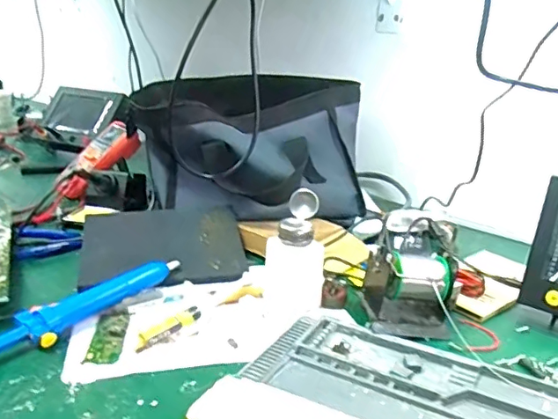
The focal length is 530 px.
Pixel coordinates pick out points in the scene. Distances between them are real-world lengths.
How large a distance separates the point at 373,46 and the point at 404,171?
24.9 cm

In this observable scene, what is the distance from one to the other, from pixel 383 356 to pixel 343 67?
0.68 m

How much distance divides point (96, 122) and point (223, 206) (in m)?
0.59

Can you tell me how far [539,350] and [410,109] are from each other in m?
0.57

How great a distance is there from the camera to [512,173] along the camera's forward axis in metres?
0.81

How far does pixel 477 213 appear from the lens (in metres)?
0.84

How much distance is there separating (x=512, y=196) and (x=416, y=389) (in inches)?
17.86

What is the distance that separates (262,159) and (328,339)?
1.128 feet

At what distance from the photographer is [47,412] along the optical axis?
43.4 centimetres

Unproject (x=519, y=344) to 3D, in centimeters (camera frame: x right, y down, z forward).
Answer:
(25.7, 14.4, 56.1)

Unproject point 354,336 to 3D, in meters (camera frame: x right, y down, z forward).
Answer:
(0.080, 0.135, 0.559)

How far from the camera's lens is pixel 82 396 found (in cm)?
45.2

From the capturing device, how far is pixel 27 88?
2096mm

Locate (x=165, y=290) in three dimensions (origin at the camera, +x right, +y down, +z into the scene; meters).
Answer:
(-0.130, 0.094, 0.607)

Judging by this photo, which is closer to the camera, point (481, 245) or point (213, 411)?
point (213, 411)

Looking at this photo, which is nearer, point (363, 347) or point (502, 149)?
point (363, 347)

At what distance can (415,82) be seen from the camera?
1.00 m

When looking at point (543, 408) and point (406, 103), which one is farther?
point (406, 103)

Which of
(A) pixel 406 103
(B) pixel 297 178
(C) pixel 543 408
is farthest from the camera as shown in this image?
(A) pixel 406 103

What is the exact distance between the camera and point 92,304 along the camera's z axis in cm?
56.7

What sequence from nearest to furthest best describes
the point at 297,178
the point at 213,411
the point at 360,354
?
the point at 213,411
the point at 360,354
the point at 297,178

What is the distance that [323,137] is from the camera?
2.737 ft

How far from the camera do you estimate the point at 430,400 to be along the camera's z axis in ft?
1.52
